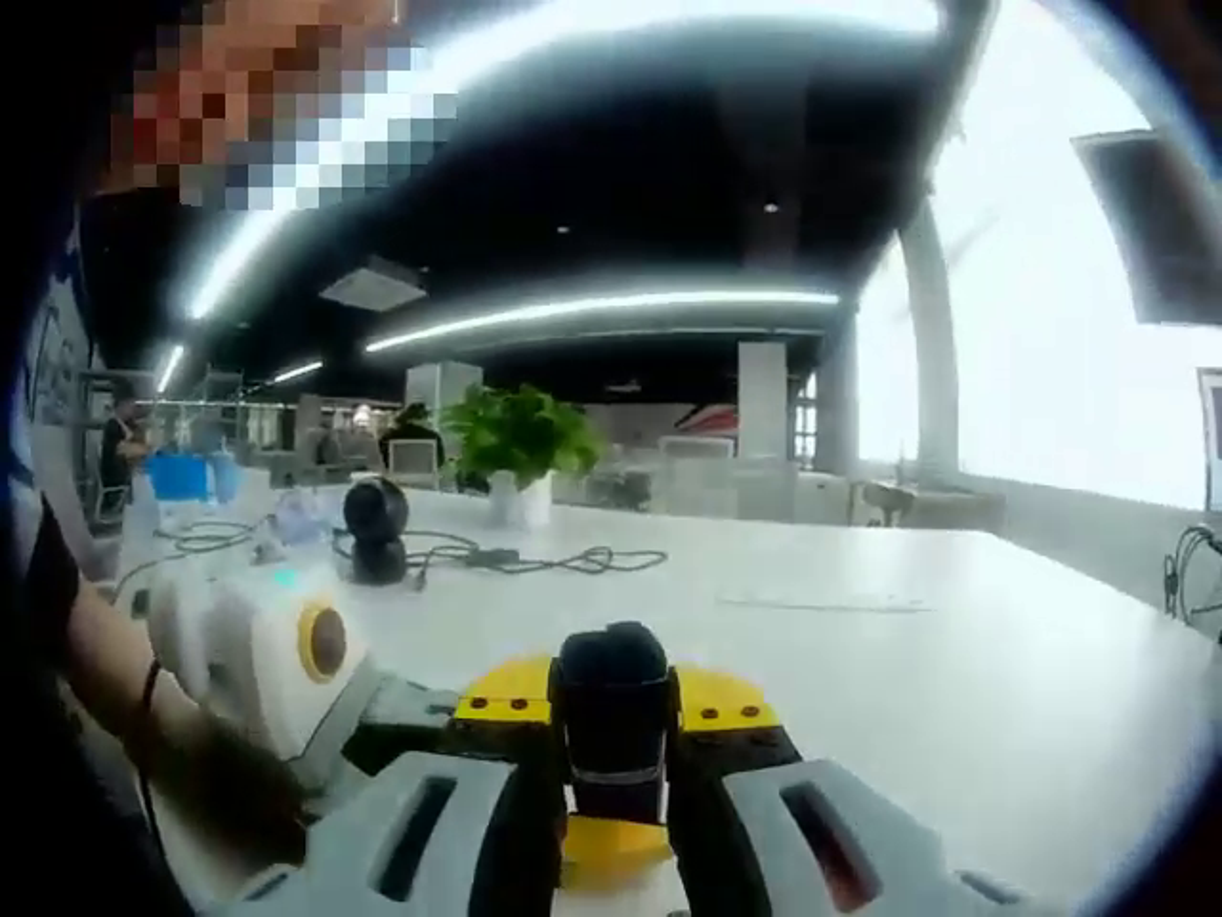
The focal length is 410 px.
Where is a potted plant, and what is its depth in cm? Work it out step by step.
Position in the image: (516, 444)
Endpoints: (483, 478), (560, 401)
Span in pixels = sqrt((560 - 483)^2 + (478 - 401)^2) = 109 px
Real span: about 23.5 cm
Distance = focal length * real span / span in pixels = 410 * 23.5 / 109 = 88.4 cm
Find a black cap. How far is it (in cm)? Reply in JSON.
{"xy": [611, 696], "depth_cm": 9.0}
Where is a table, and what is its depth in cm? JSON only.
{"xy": [919, 650], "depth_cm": 30.2}
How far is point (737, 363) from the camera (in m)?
4.764
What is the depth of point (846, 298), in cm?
340.0
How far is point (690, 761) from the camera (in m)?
0.062
